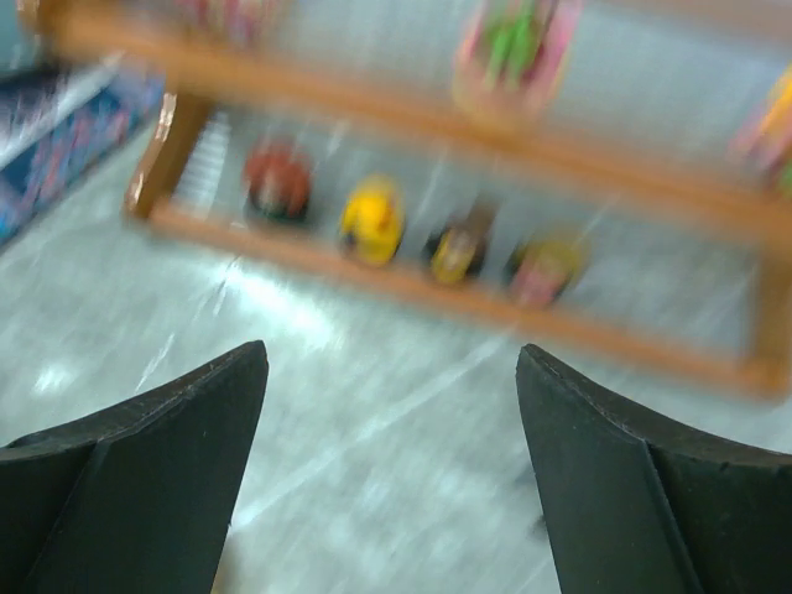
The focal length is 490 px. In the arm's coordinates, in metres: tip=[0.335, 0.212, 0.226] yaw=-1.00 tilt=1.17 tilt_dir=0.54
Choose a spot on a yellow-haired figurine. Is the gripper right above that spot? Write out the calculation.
Yellow-haired figurine: at (373, 219)
Spot straight below the gripper: (383, 404)
Error right in the picture ≈ -0.008 m
Error up in the picture ≈ 0.105 m
Picture right, in the arm's axes = (cos(yaw), sin(yaw)) = (cos(-1.00), sin(-1.00)) = (0.540, -0.841)
Picture up, in the arm's axes = (-sin(yaw), cos(yaw)) = (0.841, 0.540)
Move = error right × picture right + error up × picture up = -0.008 × (0.540, -0.841) + 0.105 × (0.841, 0.540) = (0.084, 0.063) m
New position = tip + move = (0.335, 0.212) + (0.084, 0.063) = (0.419, 0.275) m
Distance to move = √(0.084² + 0.063²) = 0.105 m
Lined up (within 0.02 m)? 0.105 ≥ 0.02, so no
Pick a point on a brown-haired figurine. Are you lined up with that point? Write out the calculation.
Brown-haired figurine: at (276, 173)
Spot straight below the gripper: (383, 404)
Error right in the picture ≈ -0.071 m
Error up in the picture ≈ 0.139 m
Picture right, in the arm's axes = (cos(yaw), sin(yaw)) = (cos(-1.00), sin(-1.00)) = (0.540, -0.841)
Picture up, in the arm's axes = (-sin(yaw), cos(yaw)) = (0.841, 0.540)
Move = error right × picture right + error up × picture up = -0.071 × (0.540, -0.841) + 0.139 × (0.841, 0.540) = (0.079, 0.135) m
New position = tip + move = (0.335, 0.212) + (0.079, 0.135) = (0.414, 0.347) m
Distance to move = √(0.079² + 0.135²) = 0.156 m
Lined up (within 0.02 m)? 0.156 ≥ 0.02, so no
